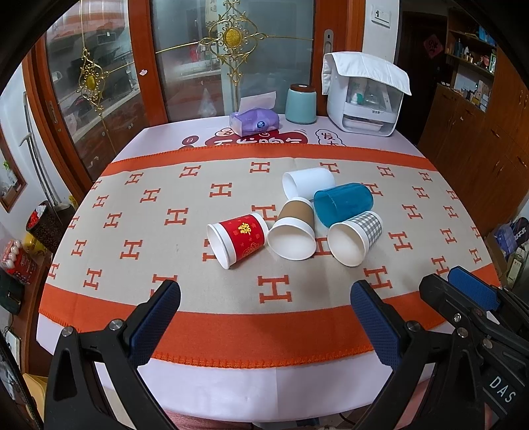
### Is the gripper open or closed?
The gripper is open.

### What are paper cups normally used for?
They are normally used for holding drinks.

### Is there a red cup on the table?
Yes, there is a red cup on the table.

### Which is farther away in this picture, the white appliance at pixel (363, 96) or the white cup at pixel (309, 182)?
Of the white appliance at pixel (363, 96) and the white cup at pixel (309, 182), the more distant from the viewpoint is the white appliance.

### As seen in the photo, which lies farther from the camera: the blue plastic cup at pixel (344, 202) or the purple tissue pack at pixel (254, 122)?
From the camera's viewpoint, the farther of the blue plastic cup at pixel (344, 202) and the purple tissue pack at pixel (254, 122) is the purple tissue pack.

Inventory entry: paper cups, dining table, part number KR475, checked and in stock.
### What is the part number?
KR475

